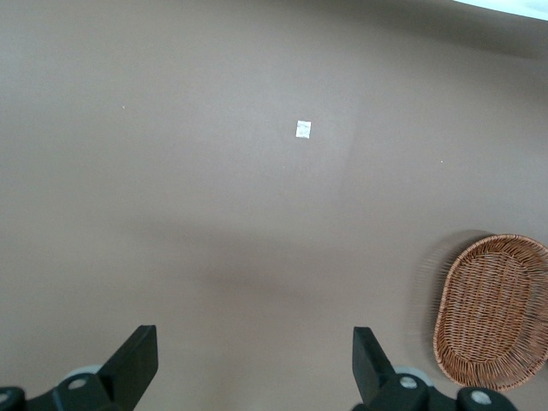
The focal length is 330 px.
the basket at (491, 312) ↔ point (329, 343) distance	31 cm
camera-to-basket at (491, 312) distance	63 cm
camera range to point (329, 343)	63 cm
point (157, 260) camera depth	60 cm
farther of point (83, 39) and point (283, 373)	point (283, 373)
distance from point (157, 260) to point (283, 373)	32 cm
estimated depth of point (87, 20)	55 cm
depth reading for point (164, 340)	64 cm
